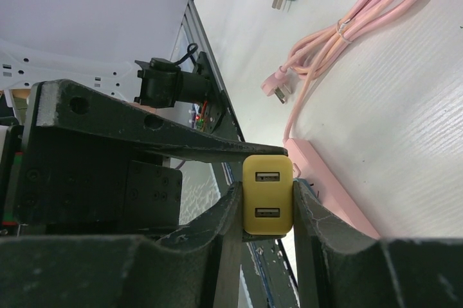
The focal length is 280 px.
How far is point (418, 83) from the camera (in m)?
0.237
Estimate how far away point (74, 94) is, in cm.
11.6
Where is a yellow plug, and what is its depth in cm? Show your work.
Location: (267, 170)
Opposite edges: (267, 155), (267, 234)
Size in the image = 234 - 155 = 79 px
Actual size ~ 3.9 cm
Distance from the camera = focal length * actual size / size in the image = 280 * 3.9 / 79 = 13.8 cm
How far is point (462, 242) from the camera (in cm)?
3.4
